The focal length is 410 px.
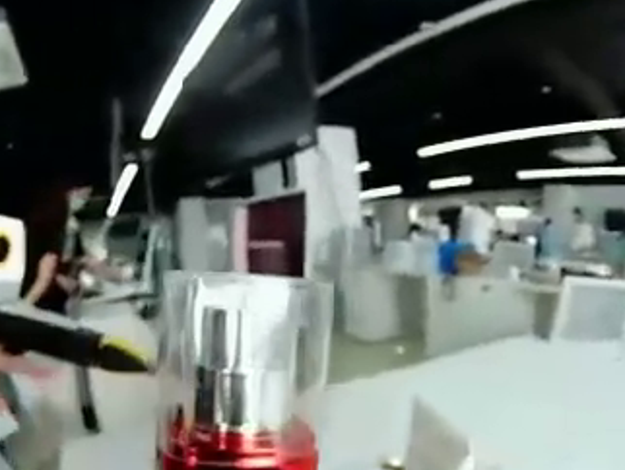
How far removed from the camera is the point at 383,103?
14.891ft

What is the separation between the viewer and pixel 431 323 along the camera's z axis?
304.7 centimetres

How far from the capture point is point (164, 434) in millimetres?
79

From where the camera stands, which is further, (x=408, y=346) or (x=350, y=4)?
(x=408, y=346)

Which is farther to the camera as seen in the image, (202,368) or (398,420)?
(398,420)

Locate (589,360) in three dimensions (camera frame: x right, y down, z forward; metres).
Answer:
(0.706, 0.245, 0.828)

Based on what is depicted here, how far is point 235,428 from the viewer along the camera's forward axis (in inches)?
3.00

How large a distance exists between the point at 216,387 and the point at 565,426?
0.647 meters

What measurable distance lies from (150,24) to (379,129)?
3.285m

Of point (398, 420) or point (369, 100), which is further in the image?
point (369, 100)

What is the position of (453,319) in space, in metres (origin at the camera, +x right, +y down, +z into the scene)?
(1.052, 0.566, 2.882)

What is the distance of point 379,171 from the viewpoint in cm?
525.2

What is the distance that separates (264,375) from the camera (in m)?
0.080

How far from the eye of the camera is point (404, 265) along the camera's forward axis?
11.556 feet

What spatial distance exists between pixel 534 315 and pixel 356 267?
1990 mm

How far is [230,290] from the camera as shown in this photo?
0.084 metres

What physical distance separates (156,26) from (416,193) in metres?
3.634

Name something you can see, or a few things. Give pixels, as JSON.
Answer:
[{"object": "clear glossy cap", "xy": [243, 354]}]
